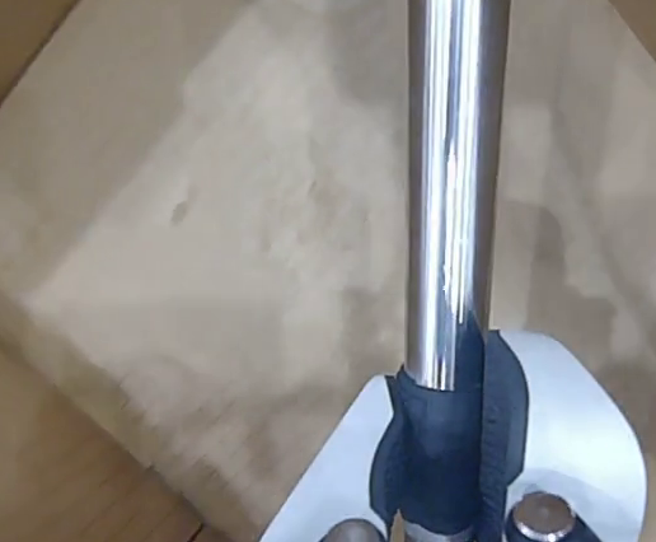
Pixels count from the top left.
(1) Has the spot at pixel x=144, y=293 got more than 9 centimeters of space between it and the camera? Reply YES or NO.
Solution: YES
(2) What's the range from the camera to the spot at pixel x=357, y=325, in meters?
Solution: That's 0.210 meters.
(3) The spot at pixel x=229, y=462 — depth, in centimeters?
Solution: The camera is 23.1 centimeters from the spot at pixel x=229, y=462.
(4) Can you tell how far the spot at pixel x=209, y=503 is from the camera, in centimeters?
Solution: The spot at pixel x=209, y=503 sits about 23.5 centimeters away.
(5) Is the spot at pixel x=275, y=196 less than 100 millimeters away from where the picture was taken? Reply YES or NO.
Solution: NO
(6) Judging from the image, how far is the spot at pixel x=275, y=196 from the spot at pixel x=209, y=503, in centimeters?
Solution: Roughly 11.5 centimeters.
